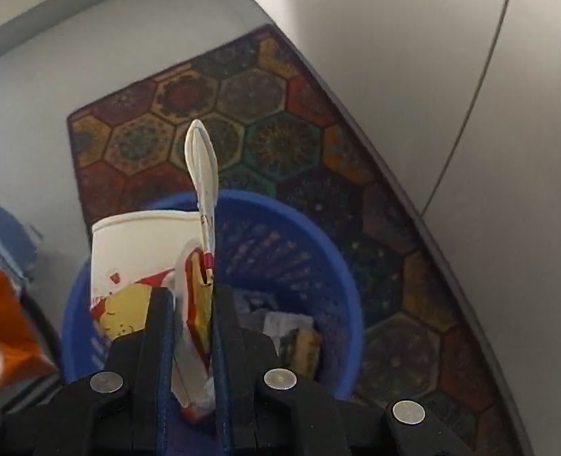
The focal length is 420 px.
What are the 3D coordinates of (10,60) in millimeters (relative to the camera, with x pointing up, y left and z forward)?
(435, 683, 845)

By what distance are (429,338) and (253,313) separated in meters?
0.25

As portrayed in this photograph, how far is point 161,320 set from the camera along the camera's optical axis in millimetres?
104

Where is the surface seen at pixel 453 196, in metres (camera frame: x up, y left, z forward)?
(0.028, -0.179, 0.400)

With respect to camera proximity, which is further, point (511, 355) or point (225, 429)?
point (511, 355)

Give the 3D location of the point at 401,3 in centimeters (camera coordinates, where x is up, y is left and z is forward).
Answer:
(19.0, -11.6, 31.8)

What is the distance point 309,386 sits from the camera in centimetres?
8.3

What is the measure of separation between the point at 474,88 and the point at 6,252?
599 mm

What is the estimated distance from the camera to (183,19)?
0.83 metres

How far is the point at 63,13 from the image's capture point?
848mm

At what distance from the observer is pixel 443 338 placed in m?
0.54

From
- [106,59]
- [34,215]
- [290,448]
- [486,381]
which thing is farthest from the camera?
[106,59]

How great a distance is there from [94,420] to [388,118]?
1.507ft

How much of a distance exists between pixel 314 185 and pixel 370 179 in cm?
9.1

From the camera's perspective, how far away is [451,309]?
1.829ft

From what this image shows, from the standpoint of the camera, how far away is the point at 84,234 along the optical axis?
645 mm

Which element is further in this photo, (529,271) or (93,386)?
(529,271)

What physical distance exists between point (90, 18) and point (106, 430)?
1074 millimetres

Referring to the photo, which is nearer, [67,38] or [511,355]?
[511,355]

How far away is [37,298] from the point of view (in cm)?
60.5

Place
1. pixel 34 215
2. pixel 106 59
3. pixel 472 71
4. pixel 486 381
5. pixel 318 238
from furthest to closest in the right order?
pixel 106 59, pixel 34 215, pixel 486 381, pixel 318 238, pixel 472 71

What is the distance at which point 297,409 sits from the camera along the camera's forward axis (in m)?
0.08

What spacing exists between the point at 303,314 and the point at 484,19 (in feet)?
1.24
